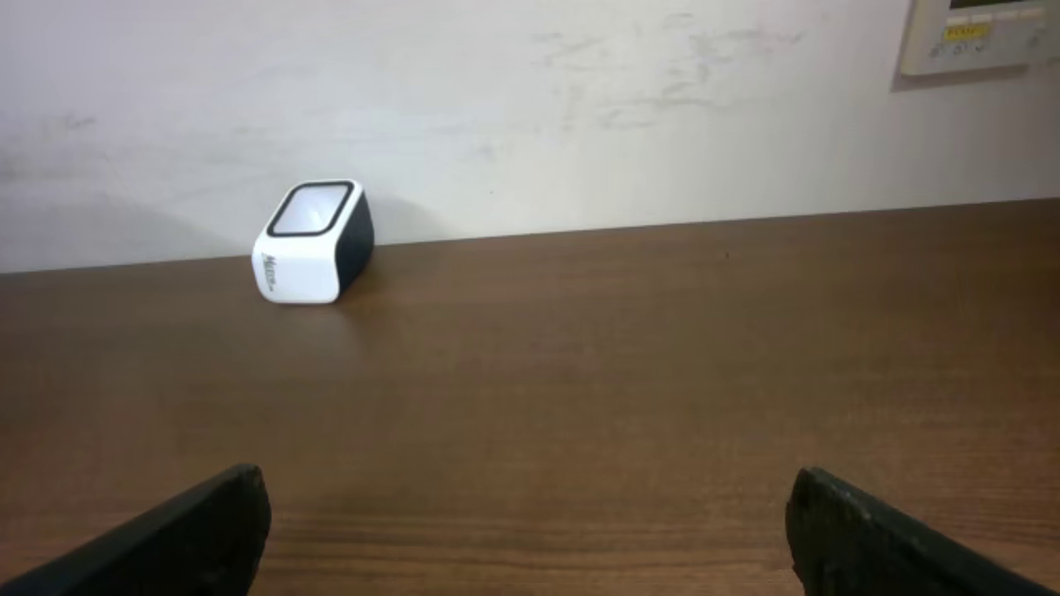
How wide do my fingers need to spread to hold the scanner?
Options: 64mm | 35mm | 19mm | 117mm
117mm
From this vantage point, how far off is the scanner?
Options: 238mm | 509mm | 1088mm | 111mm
509mm
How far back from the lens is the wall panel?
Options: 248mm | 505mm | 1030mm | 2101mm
505mm
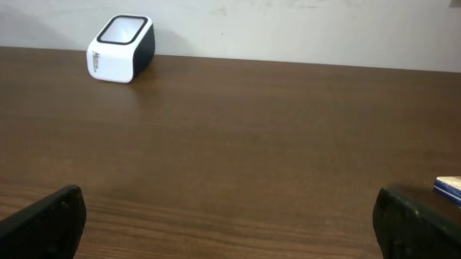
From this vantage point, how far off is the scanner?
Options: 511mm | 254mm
511mm
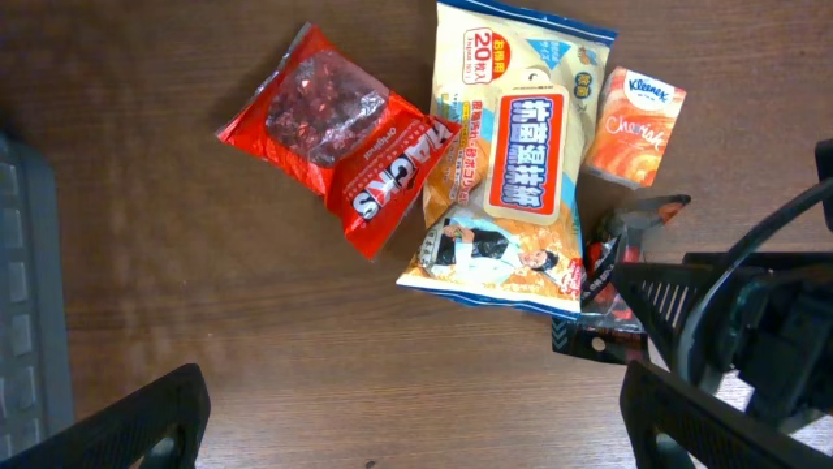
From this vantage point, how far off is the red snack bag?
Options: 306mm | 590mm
306mm
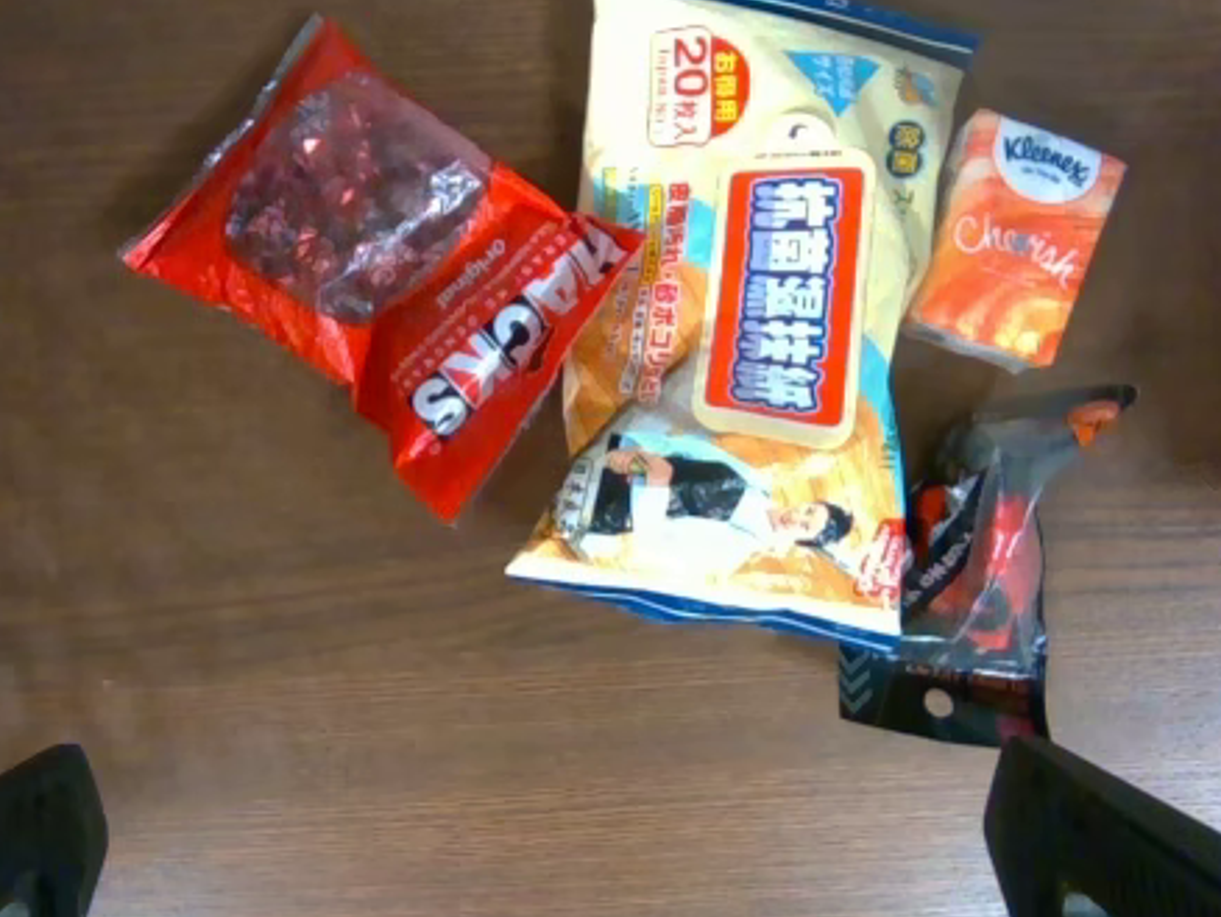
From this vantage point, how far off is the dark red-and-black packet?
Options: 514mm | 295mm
295mm
